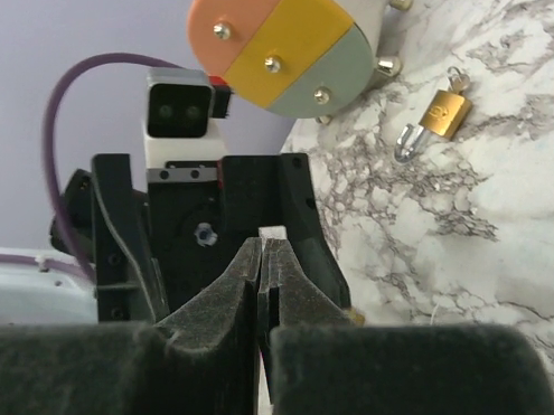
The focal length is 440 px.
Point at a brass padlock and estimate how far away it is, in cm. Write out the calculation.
Location: (447, 111)
Endpoints: (407, 161), (469, 78)
Apparent size = √((469 - 407)² + (161 - 78)²) = 104 px
Actual size ≈ 9.9 cm
Depth = focal length × actual size / apparent size = 440 × 9.9 / 104 = 41.9 cm
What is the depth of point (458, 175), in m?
0.380
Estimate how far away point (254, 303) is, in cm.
9.1
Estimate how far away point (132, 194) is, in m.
0.249
